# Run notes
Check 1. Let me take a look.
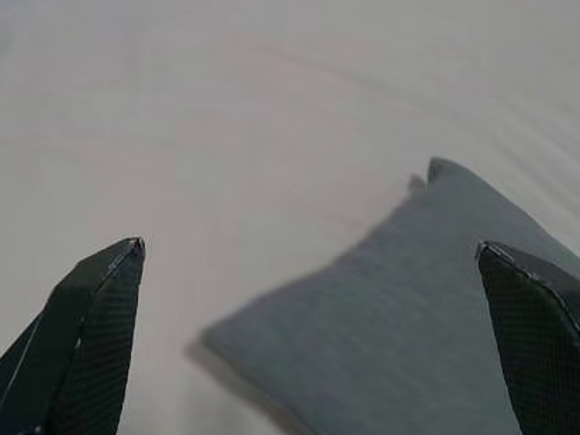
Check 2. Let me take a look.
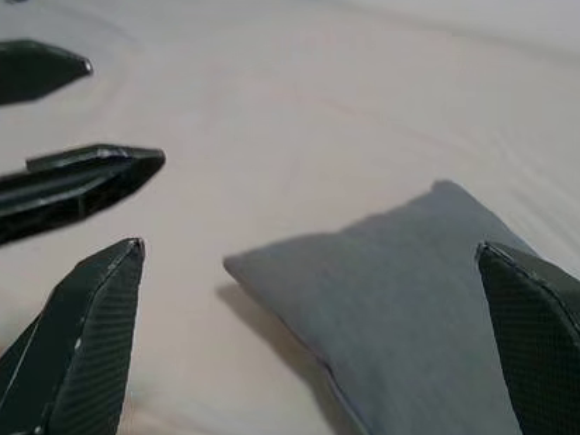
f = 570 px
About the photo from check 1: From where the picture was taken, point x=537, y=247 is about 38.0 centimetres away.
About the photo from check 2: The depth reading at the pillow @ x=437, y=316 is 42.5 centimetres.
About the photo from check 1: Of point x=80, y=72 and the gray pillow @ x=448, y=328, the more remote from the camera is point x=80, y=72.
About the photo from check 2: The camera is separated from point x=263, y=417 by 45.1 centimetres.
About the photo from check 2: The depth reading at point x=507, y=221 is 63.5 centimetres.
